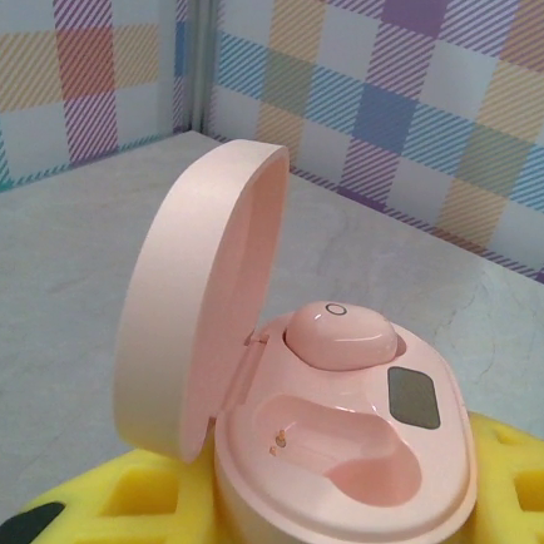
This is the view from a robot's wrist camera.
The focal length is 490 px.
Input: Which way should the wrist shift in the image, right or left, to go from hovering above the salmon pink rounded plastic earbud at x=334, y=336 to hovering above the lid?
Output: left
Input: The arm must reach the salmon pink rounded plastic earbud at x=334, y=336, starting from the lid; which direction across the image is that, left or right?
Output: right
